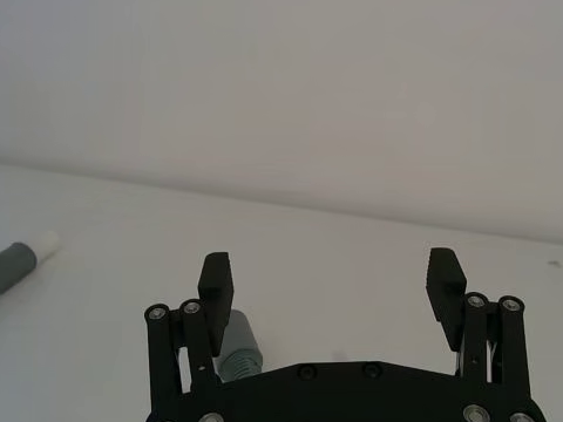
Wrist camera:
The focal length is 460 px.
- the surface at (361, 183) range from camera: 45 cm.
- range the surface at (85, 2) to the surface at (361, 183): 30 cm.
- closer to viewer the surface at (280, 412) vs the surface at (536, 266): The surface at (280, 412).
- the surface at (85, 2) z-depth: 43 cm.
